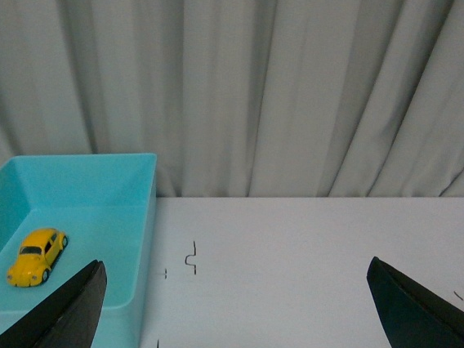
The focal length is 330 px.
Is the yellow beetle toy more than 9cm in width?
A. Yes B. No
B
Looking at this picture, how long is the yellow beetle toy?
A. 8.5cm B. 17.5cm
A
